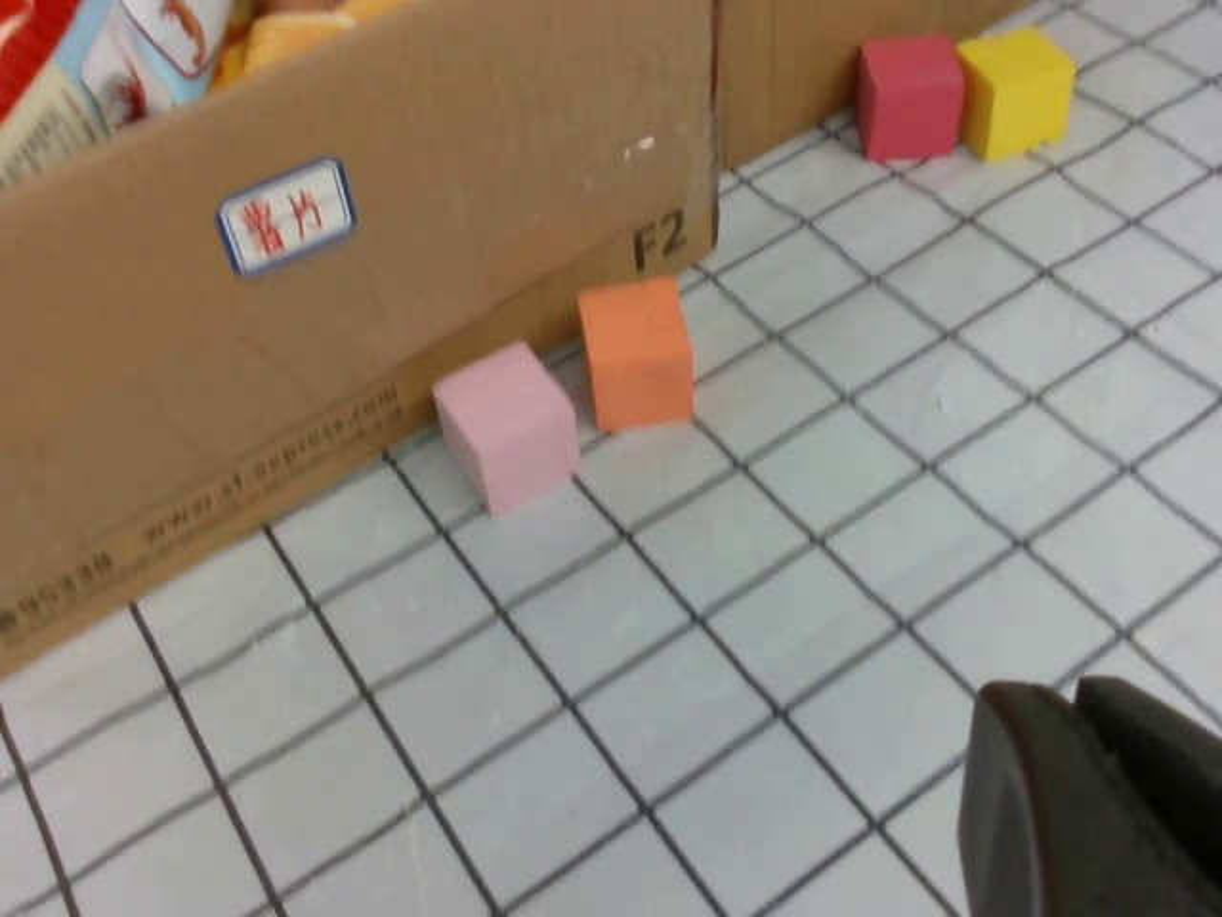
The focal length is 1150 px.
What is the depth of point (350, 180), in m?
0.33
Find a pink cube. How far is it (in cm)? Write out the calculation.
Pixel: (506, 415)
Opposite edges: (477, 361), (543, 492)
Span in the image = √((543 - 477)² + (492 - 361)²) = 147 px
Physical span ≈ 5.0 cm
Distance from the camera = focal length · physical span / span in the image = 1150 · 5.0 / 147 = 39.1 cm
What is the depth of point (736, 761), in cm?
33.2
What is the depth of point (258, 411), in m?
0.36
